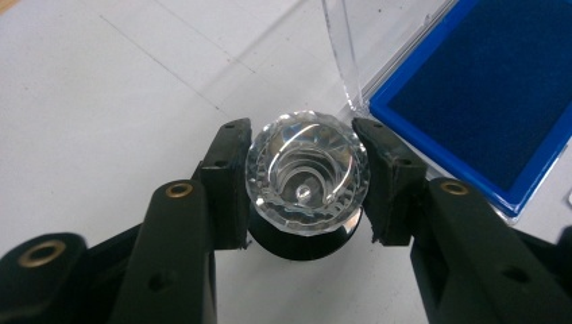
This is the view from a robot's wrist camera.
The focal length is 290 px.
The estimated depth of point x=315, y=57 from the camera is 17.0 centimetres.
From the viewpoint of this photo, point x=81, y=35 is 17.9 centimetres away.
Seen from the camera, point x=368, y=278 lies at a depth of 13.4 centimetres.
